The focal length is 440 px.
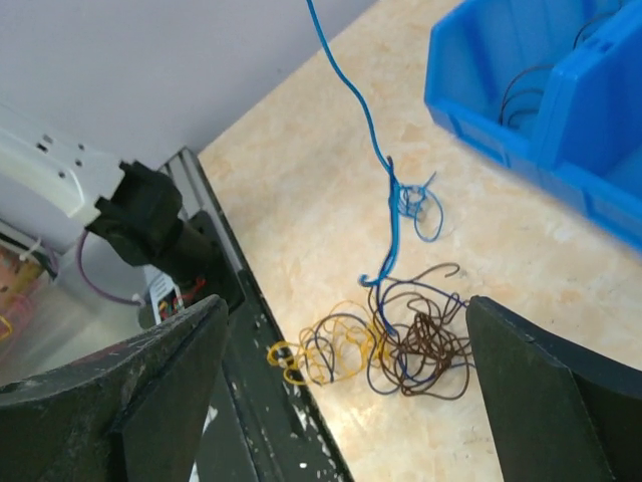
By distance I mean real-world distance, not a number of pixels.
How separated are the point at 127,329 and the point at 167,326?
1.657 ft

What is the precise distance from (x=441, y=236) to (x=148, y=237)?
29.1cm

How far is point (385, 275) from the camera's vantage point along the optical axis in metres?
0.402

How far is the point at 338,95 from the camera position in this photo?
0.617 metres

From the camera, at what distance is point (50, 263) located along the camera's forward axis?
0.761 metres

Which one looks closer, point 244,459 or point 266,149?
point 244,459

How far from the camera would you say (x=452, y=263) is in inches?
14.53

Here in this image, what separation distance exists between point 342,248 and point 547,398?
36.9cm

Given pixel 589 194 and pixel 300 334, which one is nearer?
pixel 589 194

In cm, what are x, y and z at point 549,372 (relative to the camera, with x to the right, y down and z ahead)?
(4.6, 2.7, 8.3)

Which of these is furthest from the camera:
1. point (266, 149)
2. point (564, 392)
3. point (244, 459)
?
point (266, 149)

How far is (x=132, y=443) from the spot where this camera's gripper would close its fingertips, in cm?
7.9

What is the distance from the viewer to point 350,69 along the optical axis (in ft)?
2.103

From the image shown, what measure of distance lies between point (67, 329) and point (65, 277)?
12.6 centimetres

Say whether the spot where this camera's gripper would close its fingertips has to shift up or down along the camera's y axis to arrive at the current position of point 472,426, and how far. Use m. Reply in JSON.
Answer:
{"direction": "down", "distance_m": 0.107}

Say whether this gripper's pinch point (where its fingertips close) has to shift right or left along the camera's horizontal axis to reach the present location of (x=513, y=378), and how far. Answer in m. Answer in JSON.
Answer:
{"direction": "right", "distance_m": 0.037}

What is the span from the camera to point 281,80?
78.2 centimetres

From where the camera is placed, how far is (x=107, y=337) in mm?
583

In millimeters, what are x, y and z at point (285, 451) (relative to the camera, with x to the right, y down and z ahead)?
(-29, 172, 357)

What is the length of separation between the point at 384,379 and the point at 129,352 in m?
0.281

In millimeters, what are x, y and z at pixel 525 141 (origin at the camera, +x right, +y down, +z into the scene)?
(161, -79, 329)

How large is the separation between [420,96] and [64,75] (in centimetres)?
51.3

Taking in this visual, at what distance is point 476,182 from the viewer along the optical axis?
0.403 meters

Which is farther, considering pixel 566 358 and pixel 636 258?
pixel 636 258

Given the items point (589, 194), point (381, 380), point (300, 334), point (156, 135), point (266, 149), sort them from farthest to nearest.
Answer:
1. point (156, 135)
2. point (266, 149)
3. point (300, 334)
4. point (381, 380)
5. point (589, 194)

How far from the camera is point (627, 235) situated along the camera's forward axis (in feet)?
0.898

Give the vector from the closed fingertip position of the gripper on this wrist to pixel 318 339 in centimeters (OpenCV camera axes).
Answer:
(-1.2, 7.0, 25.5)
